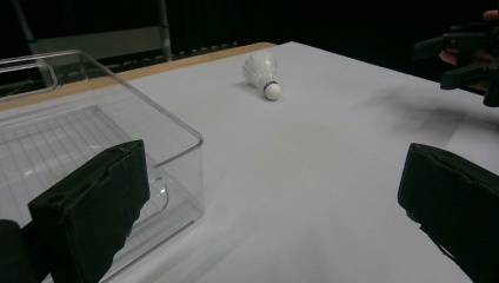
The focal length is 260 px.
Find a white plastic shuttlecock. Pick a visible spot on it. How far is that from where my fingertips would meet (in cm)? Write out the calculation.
Where the fingertips would meet: at (272, 156), depth ≈ 11.2 cm
White plastic shuttlecock: at (260, 64), depth ≈ 41.1 cm
Ahead = object depth - fingertip depth = 41.1 - 11.2 = 29.9 cm
Right of the fingertips ≈ 0.9 cm
Down from the fingertips ≈ -13.0 cm
Distance = √(ahead² + right² + down²) = √(29.9² + 0.9² + (-13.0)²) = 32.6 cm
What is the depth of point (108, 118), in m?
0.33
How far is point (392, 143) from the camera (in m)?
0.33
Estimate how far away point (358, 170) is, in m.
0.28
